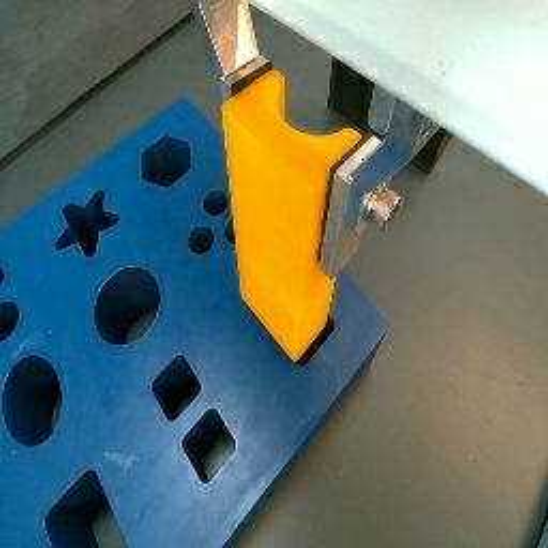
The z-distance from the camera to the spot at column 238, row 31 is 124 millimetres.
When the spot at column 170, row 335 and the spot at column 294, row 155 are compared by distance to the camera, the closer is the spot at column 294, row 155.
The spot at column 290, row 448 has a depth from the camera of 182 millimetres.
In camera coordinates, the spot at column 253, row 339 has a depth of 207 millimetres.
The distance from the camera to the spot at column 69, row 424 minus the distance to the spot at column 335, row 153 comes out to 75 millimetres.
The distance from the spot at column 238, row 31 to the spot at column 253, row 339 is 128 millimetres.
